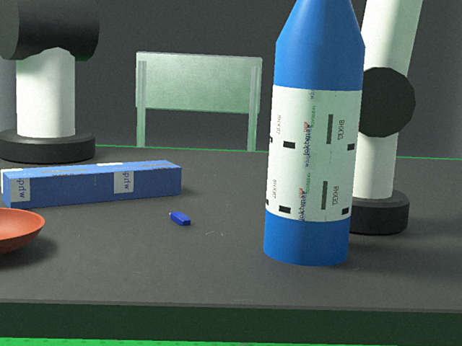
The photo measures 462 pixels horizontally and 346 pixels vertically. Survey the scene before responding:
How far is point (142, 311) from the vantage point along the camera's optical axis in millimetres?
454

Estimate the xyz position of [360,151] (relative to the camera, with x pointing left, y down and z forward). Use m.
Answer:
(-0.131, -0.021, 0.642)

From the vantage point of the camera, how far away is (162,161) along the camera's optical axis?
785 millimetres

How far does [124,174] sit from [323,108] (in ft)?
0.951

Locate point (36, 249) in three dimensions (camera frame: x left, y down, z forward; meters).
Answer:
(0.169, 0.067, 0.552)

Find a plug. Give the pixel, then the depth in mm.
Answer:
[180, 218], 641 mm

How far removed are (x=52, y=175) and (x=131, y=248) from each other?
16.7 centimetres

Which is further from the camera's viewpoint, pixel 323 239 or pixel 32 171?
pixel 32 171

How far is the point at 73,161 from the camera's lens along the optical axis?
0.915 meters

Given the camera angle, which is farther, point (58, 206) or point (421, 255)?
point (58, 206)

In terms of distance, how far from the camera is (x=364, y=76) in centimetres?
61.3

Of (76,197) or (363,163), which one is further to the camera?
(76,197)

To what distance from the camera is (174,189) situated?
760 mm

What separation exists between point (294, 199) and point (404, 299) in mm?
120

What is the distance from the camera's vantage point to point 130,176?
72.8cm

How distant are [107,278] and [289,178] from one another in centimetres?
17.0

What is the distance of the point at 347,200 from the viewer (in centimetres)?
54.7

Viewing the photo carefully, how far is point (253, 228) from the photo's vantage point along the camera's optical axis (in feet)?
2.114
